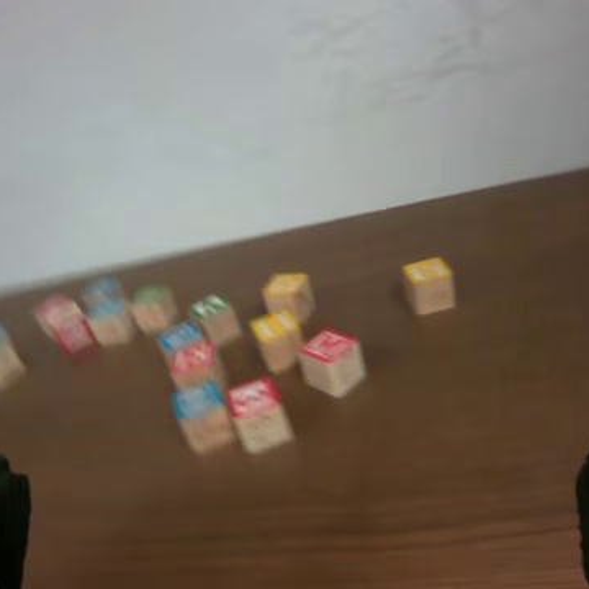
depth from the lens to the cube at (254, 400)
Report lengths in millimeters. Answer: 337 millimeters
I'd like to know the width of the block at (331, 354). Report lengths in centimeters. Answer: 4.7 centimeters
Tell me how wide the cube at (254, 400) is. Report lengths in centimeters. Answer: 3.1 centimeters
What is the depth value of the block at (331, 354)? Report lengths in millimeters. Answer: 357 millimeters
